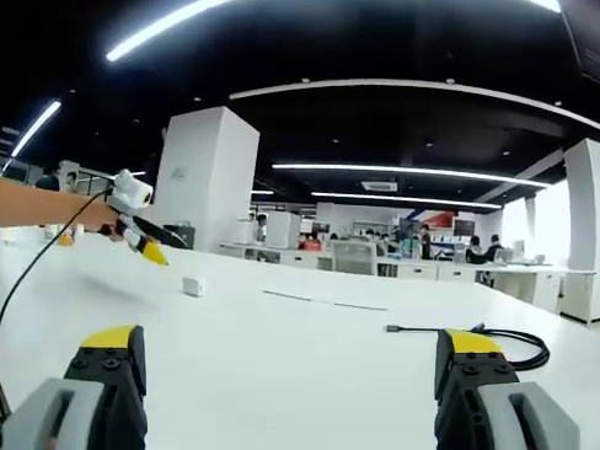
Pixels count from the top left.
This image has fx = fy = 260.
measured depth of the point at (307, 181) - 5677 mm
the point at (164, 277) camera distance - 618 mm
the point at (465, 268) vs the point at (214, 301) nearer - The point at (214, 301)
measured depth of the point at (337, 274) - 1103 mm
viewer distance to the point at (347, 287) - 810 mm
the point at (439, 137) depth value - 3585 mm
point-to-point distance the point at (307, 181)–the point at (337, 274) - 4724 mm
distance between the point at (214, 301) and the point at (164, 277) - 241 mm
